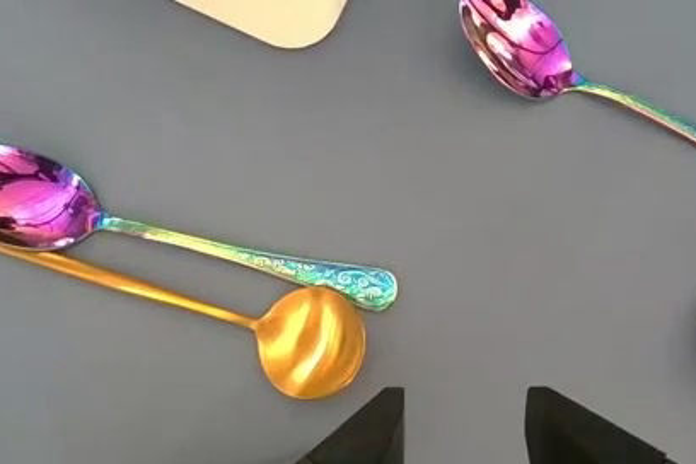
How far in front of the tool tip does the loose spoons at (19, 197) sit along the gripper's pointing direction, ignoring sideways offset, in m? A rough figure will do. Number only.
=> 0.13
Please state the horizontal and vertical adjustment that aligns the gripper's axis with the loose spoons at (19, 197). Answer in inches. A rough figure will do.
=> left 7, then up 1
